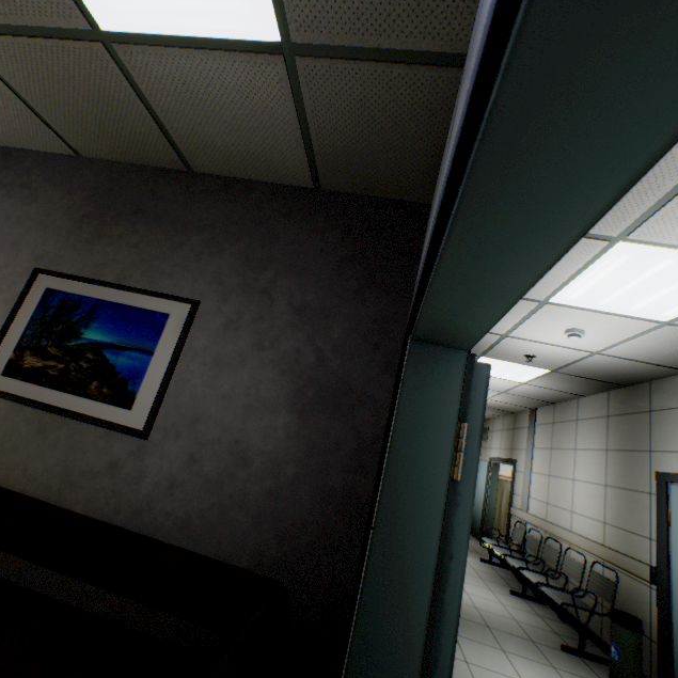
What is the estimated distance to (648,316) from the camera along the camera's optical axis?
2954 millimetres

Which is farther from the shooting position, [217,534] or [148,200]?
[148,200]

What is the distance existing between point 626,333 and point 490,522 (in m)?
7.60

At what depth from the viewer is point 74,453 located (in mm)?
2026

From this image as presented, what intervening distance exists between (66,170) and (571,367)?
19.2ft

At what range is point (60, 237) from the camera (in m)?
2.52

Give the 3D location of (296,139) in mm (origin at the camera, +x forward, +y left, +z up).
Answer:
(2056, 258, 1203)

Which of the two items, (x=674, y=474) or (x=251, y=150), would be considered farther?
(x=674, y=474)

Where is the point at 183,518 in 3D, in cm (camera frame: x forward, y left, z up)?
(186, 85, -98)

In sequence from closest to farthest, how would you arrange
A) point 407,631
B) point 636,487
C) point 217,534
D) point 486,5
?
point 486,5
point 407,631
point 217,534
point 636,487

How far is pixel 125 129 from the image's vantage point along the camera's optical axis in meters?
2.33

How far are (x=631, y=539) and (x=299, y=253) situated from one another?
5208 mm

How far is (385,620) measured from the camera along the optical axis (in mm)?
984

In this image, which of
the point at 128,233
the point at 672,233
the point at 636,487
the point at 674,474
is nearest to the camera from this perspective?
the point at 672,233

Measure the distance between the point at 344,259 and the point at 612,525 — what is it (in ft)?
17.0

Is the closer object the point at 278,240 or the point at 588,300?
the point at 278,240

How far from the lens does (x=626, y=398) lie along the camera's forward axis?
4.75 metres

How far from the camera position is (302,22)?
1.46 m

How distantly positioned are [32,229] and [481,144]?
11.0 ft

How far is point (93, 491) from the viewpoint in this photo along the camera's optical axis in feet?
6.39

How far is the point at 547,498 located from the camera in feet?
20.5

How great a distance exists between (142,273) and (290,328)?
1.15 m

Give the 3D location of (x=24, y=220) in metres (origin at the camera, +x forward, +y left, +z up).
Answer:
(2.61, 2.41, 0.91)
